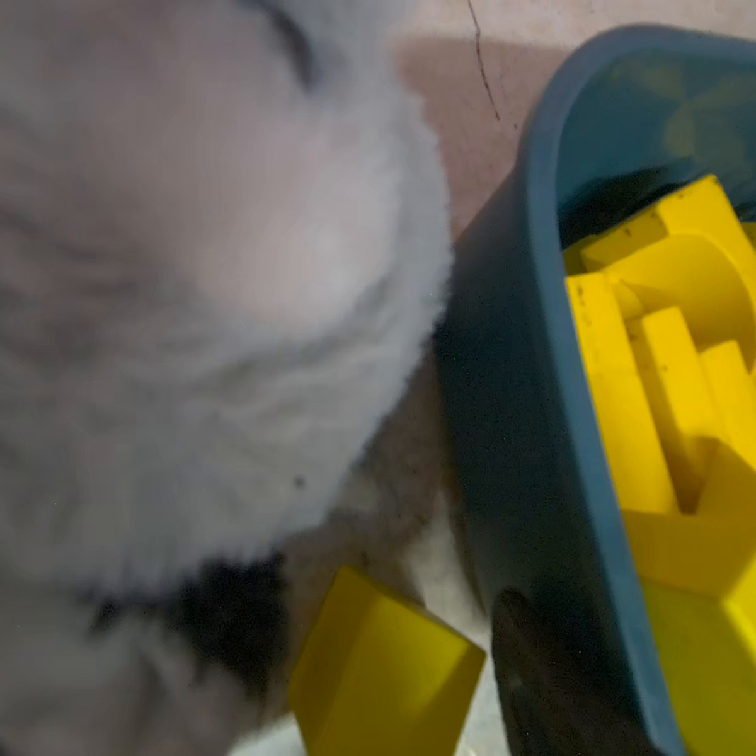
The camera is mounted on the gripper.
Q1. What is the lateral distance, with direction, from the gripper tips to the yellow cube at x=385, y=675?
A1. right: 0.4 cm

